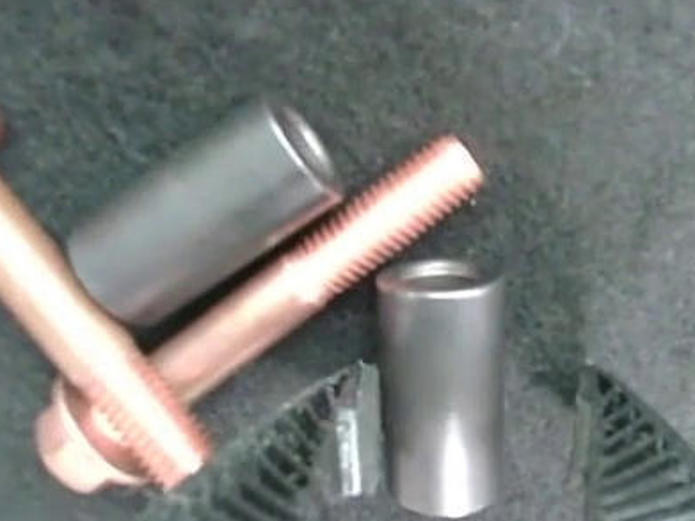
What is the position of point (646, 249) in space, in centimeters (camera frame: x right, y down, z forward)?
(4.8, -0.2, 12.7)

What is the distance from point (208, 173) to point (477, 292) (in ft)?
0.131

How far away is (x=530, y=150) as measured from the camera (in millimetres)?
125

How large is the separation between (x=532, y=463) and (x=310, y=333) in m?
0.045

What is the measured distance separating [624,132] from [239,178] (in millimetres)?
59

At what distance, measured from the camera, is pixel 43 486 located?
0.488 feet

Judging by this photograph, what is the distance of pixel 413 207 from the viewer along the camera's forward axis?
4.69 inches

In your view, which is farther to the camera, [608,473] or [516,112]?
[516,112]

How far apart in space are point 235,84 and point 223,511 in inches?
2.54

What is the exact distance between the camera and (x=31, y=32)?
0.128 m

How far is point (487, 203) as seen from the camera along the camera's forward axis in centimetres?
12.7

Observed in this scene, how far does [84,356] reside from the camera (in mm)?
119

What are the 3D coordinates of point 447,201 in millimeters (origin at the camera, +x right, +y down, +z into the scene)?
(15, -9, 120)

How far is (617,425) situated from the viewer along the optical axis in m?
0.109

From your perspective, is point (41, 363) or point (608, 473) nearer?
point (608, 473)

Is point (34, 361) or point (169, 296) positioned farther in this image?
point (34, 361)

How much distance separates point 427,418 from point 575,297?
36 millimetres

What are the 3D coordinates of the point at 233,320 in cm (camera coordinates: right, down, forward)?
(-1.7, 0.9, 12.2)

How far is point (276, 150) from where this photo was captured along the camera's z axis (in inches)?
4.29

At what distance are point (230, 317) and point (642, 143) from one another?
6.9cm

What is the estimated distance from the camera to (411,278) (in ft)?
0.392
